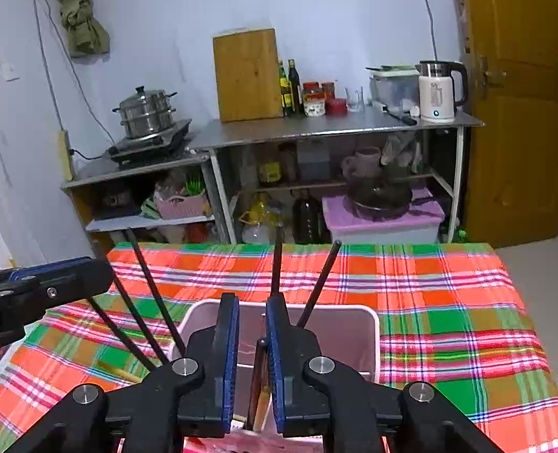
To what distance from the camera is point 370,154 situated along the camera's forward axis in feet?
5.015

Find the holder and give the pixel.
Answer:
[352, 322]

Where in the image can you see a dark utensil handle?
[258,381]

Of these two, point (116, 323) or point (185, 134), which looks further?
point (185, 134)

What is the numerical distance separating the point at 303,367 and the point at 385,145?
1.578 metres

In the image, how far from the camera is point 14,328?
0.086m

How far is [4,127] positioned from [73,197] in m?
0.505

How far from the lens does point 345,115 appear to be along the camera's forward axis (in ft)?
4.497

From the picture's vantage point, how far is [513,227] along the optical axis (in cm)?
143.1

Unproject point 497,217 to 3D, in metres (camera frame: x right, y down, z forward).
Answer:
(1.138, -0.044, 1.399)

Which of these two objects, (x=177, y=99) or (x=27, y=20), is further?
(x=177, y=99)

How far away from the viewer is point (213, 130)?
55.73 inches

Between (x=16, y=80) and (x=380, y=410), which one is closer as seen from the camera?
(x=380, y=410)

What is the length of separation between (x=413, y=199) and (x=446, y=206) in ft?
0.564

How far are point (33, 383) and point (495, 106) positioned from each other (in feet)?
5.631

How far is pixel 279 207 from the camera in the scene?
1748mm

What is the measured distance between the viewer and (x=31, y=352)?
375 mm

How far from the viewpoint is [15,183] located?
3.253 feet

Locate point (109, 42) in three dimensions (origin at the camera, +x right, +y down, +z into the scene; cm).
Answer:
(-89.9, -101.1, 137.1)
